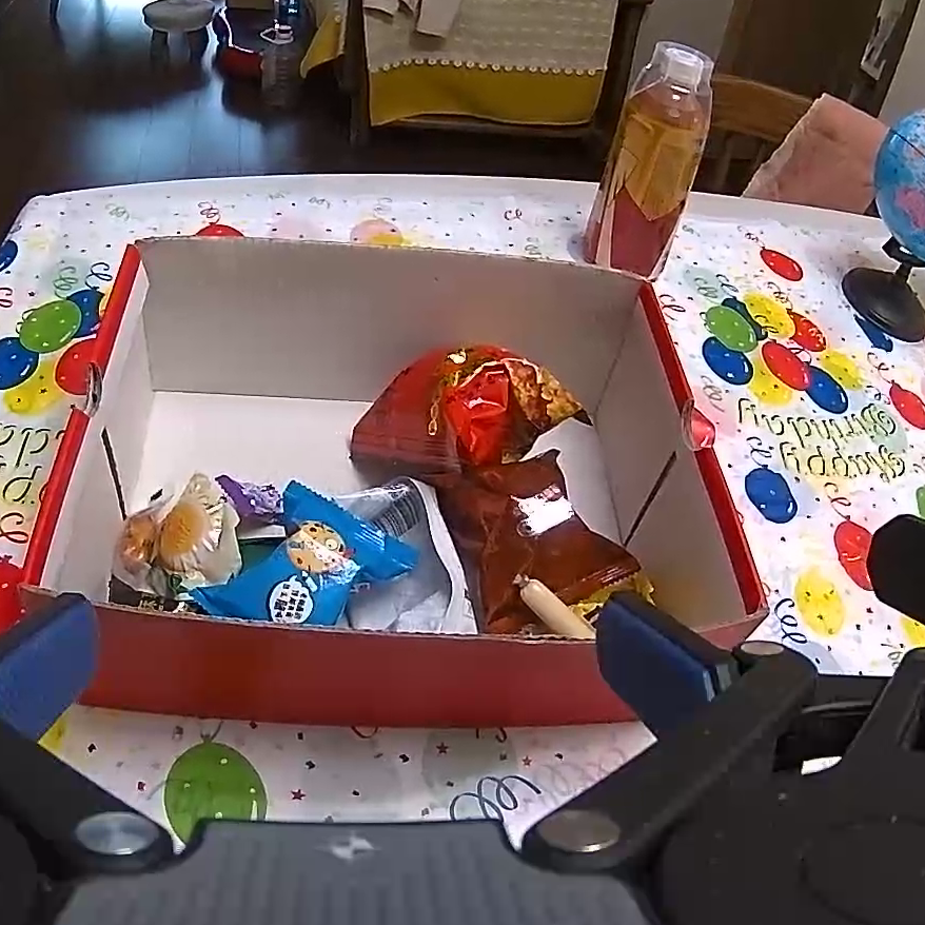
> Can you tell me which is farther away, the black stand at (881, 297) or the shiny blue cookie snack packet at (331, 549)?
The black stand
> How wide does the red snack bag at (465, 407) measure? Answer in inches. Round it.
About 2 inches
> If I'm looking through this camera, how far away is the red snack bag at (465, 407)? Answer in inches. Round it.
About 14 inches
